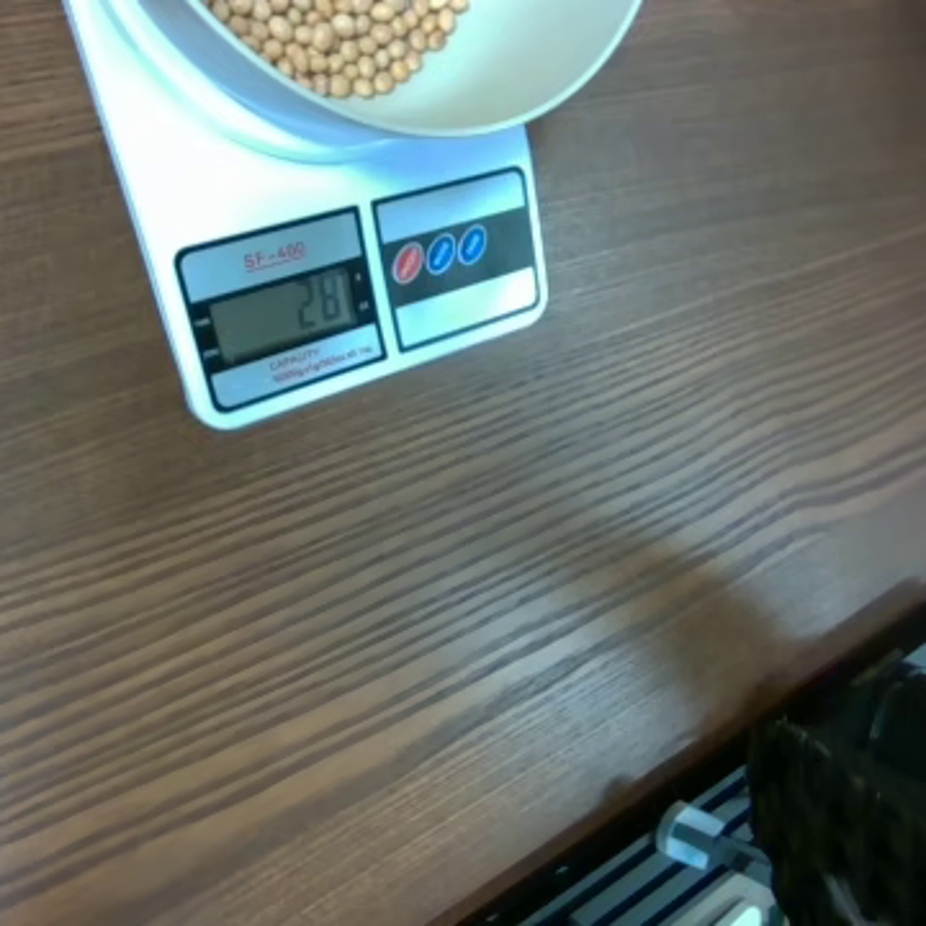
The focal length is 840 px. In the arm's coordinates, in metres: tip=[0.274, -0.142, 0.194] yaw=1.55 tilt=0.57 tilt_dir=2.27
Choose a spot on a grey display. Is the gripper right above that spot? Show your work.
Grey display: pixel (294, 309)
Where the gripper would land: (113, 509)
Offset right in the picture: about 0.059 m
Offset up in the picture: about 0.068 m
Picture right, in the arm's axes = (cos(yaw), sin(yaw)) = (cos(1.55), sin(1.55)) = (0.021, 1.000)
Picture up, in the arm's axes = (-sin(yaw), cos(yaw)) = (-1.000, 0.021)
Move = offset right * picture right + offset up * picture up = 0.059 * (0.021, 1.000) + 0.068 * (-1.000, 0.021) = (-0.067, 0.060) m
Goal = tip + move = (0.274, -0.142) + (-0.067, 0.060) = (0.207, -0.082) m
Length of the move = sqrt((-0.067)^2 + 0.060^2) = 0.090 m
Lined up (within 0.02 m)? 0.090 >= 0.02, so no
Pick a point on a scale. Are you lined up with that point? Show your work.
Scale: pixel (340, 243)
Where the gripper would land: (113, 509)
Offset right in the picture: about 0.074 m
Offset up in the picture: about 0.092 m
Picture right, in the arm's axes = (cos(yaw), sin(yaw)) = (cos(1.55), sin(1.55)) = (0.021, 1.000)
Picture up, in the arm's axes = (-sin(yaw), cos(yaw)) = (-1.000, 0.021)
Move = offset right * picture right + offset up * picture up = 0.074 * (0.021, 1.000) + 0.092 * (-1.000, 0.021) = (-0.090, 0.076) m
Goal = tip + move = (0.274, -0.142) + (-0.090, 0.076) = (0.184, -0.066) m
Length of the move = sqrt((-0.090)^2 + 0.076^2) = 0.118 m
Lined up (within 0.02 m)? 0.118 >= 0.02, so no
